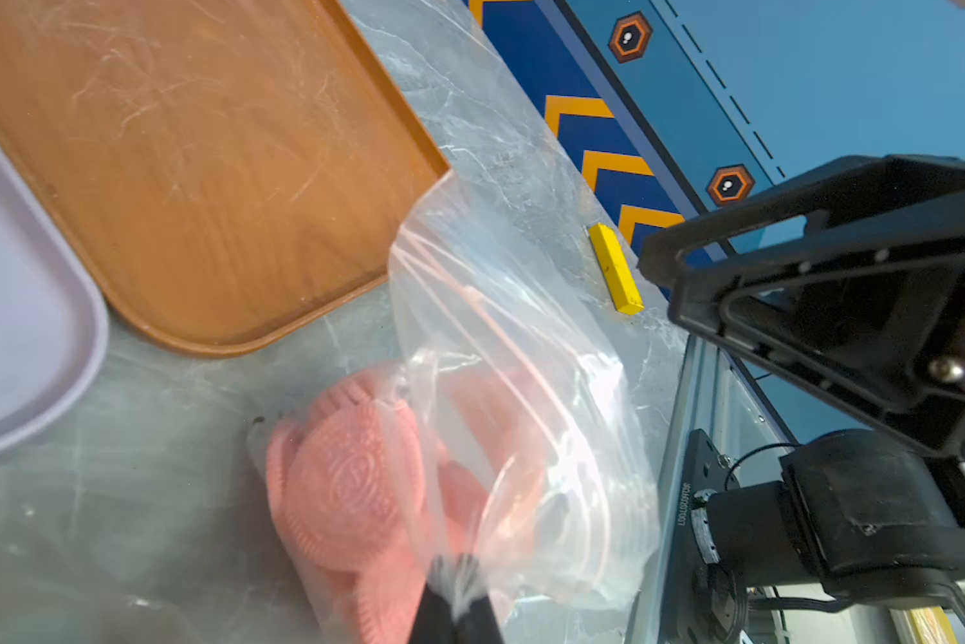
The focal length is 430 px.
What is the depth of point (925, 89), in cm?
39.9
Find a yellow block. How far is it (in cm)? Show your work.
Location: (622, 288)
Endpoints: (598, 224), (632, 314)
Size in pixels = √((632 − 598)² + (314 − 224)²) = 96 px
True size ≈ 9.3 cm
Distance = focal length × true size / size in pixels = 430 × 9.3 / 96 = 41.7 cm
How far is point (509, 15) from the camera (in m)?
0.546
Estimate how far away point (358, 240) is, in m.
0.235
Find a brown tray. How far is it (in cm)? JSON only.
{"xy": [181, 89], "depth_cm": 20.2}
